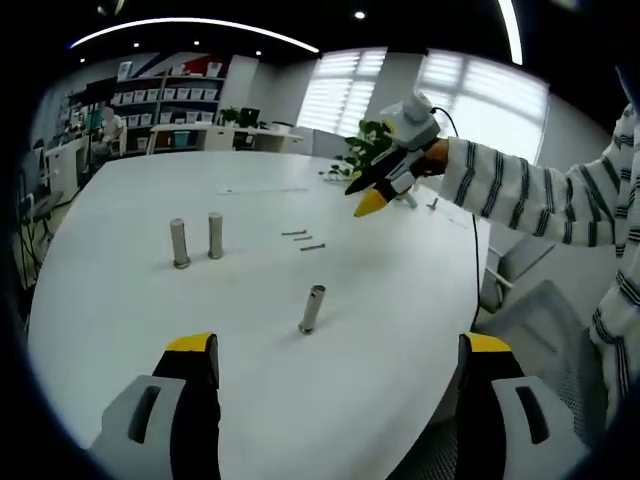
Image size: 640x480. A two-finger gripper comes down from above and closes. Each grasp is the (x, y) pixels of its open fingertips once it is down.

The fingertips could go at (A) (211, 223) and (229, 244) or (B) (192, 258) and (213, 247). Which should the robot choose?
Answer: A

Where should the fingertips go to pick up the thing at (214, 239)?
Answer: [[201, 235], [229, 235]]

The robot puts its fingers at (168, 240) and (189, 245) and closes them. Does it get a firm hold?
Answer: Yes

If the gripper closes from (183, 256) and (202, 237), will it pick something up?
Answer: No

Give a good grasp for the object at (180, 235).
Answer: [[165, 245], [193, 240]]

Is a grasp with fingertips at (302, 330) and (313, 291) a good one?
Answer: Yes

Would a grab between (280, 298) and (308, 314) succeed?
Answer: No

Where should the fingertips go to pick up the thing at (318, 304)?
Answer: [[292, 306], [330, 312]]

